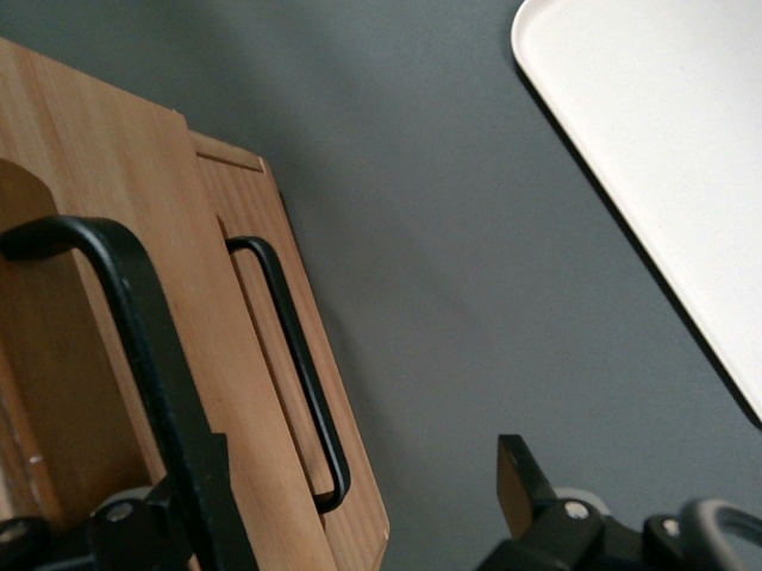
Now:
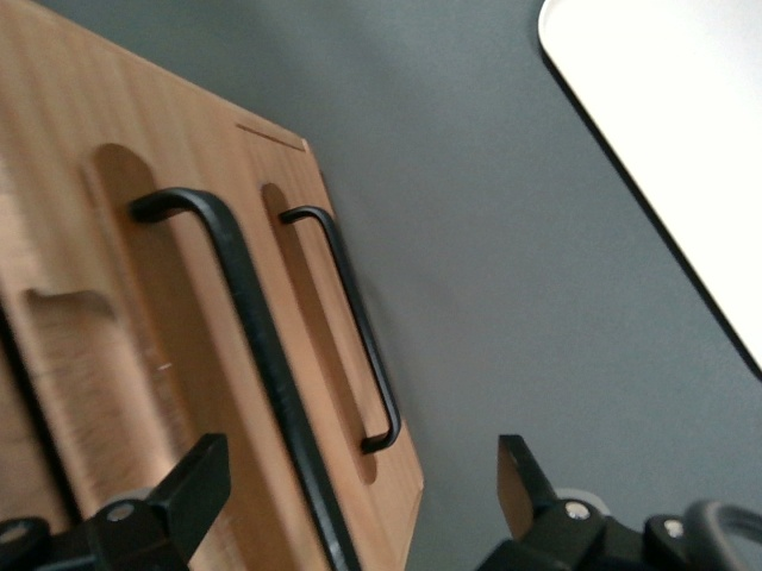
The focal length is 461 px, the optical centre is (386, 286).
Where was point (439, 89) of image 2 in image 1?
[406, 105]
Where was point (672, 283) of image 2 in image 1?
[659, 319]
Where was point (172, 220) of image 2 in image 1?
[52, 260]
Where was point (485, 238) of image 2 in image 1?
[455, 267]
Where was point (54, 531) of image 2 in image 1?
on the gripper
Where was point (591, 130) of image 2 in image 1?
[570, 150]
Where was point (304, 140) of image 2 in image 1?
[261, 159]
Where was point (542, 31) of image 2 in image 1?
[515, 42]
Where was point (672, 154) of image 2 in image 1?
[658, 177]
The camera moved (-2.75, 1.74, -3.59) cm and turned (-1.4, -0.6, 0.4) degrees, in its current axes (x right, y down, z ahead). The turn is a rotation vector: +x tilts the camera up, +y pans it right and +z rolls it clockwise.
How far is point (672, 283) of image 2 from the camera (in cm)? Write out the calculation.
Same point in image 1: (659, 319)
Lens distortion: small
Corrected for the turn = (659, 319) rotated by (1.4, 0.6, -0.4) degrees = (665, 306)
Disparity in y = 306 - 283 = 23 px
Pixels from centre = 306 - 286 = 20 px
Depth = (focal length · move down - pixels from centre · move ahead) / disparity = (461 · 1.74 - 20 · (-3.59)) / 23 = (802.14 - (-71.8)) / 23 = 873.94 / 23 = 38.0 cm
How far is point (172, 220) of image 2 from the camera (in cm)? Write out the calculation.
Same point in image 1: (52, 260)
Lens distortion: small
Corrected for the turn = (52, 260) rotated by (1.4, 0.6, -0.4) degrees = (59, 251)
Disparity in x = 59 - 172 = -113 px
Pixels from centre = 59 - 386 = -327 px
Depth = (focal length · move right - pixels from centre · move ahead) / disparity = (461 · (-2.75) - (-327) · (-3.59)) / (-113) = (-1267.75 - 1173.93) / (-113) = -2441.68 / (-113) = 21.6 cm
